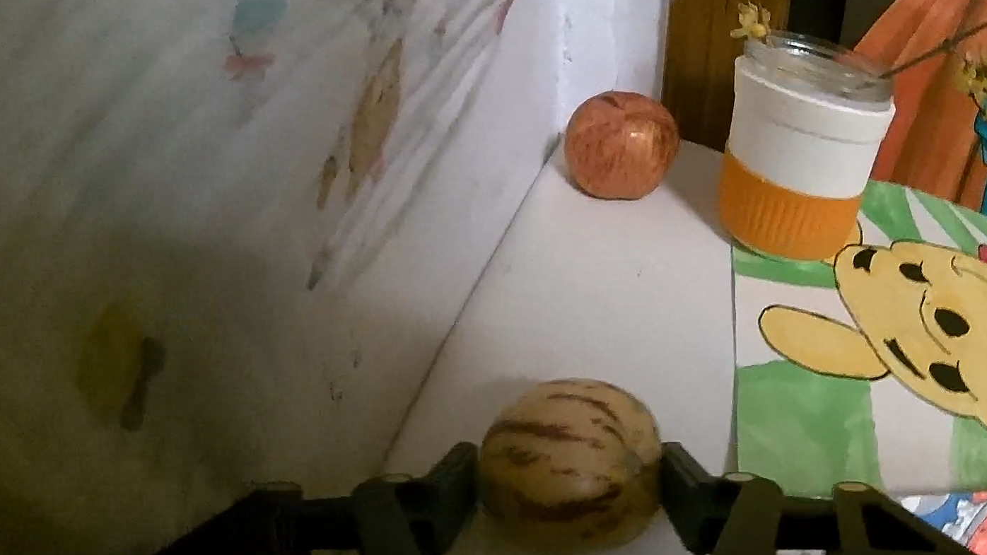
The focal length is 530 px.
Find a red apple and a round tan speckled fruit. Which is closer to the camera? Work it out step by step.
Red apple: pixel (622, 140), depth ≈ 25.9 cm
Round tan speckled fruit: pixel (570, 459), depth ≈ 12.1 cm
Depths: 12.1 < 25.9
Closer to the camera: round tan speckled fruit
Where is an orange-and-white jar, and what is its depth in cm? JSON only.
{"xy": [814, 108], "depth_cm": 19.8}
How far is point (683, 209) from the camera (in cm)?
28.9
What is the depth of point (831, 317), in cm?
22.9
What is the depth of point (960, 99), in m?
0.413
